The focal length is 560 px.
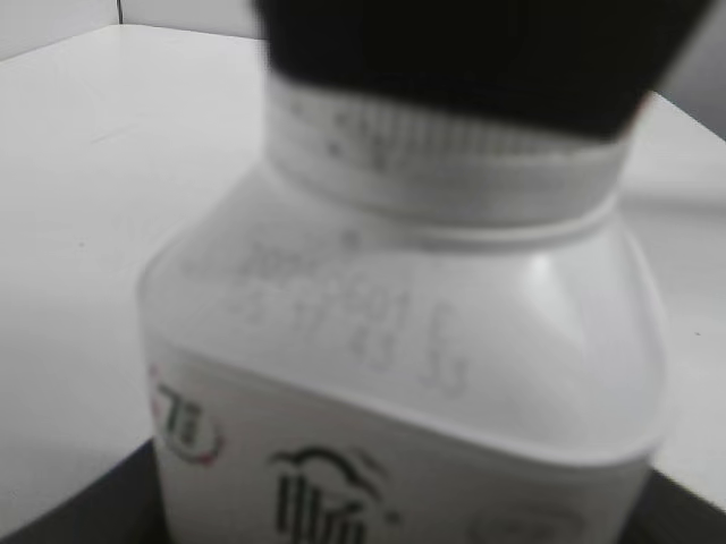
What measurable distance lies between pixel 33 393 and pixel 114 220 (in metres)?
0.112

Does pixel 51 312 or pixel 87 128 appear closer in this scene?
pixel 51 312

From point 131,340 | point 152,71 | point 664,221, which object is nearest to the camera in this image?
point 131,340

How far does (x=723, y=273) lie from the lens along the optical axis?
0.300 metres

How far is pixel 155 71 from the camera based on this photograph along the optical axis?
480 millimetres

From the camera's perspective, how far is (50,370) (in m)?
0.194

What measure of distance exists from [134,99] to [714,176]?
1.408 feet

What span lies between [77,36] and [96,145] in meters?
0.277

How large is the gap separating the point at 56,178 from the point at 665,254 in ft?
1.113

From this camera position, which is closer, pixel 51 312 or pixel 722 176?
pixel 51 312

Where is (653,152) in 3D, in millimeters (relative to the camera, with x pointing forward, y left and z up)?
(440, -227, 79)

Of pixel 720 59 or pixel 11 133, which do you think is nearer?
pixel 11 133

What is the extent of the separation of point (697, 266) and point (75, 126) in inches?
15.22

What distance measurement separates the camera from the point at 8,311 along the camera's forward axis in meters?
0.218

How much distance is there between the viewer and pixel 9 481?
15.9cm

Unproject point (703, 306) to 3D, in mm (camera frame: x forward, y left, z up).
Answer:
(274, -166, -26)

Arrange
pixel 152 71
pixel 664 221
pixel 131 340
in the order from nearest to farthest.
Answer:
pixel 131 340 → pixel 664 221 → pixel 152 71

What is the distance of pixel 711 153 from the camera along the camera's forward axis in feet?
1.461

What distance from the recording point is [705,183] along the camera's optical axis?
396 mm

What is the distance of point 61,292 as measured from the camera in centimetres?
22.9

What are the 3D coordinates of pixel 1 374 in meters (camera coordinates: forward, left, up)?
(0.191, 0.123, -0.041)

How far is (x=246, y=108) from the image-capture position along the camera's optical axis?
42.2 centimetres

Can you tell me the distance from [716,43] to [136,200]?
0.566 metres
